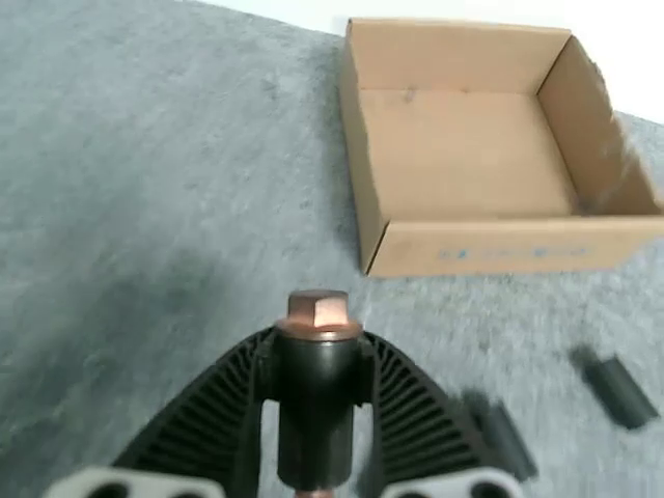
**Question:** what is distance of the copper hex-head bolt at column 319, row 312 to the camera
In centimetres, please. A rough figure will do.
**Answer:** 11

**Question:** Estimate the distance between the camera and the cardboard box at column 488, row 250. In centimetres, please. A rough figure will do.
**Answer:** 24

**Question:** camera to the black sleeve at column 313, row 416 distance pls
In centimetres, please. A rough figure will do.
**Answer:** 10

**Question:** How far does the point at column 305, row 424 lie from the point of view of this shot? In centimetres, please. A rough figure will do.
**Answer:** 11

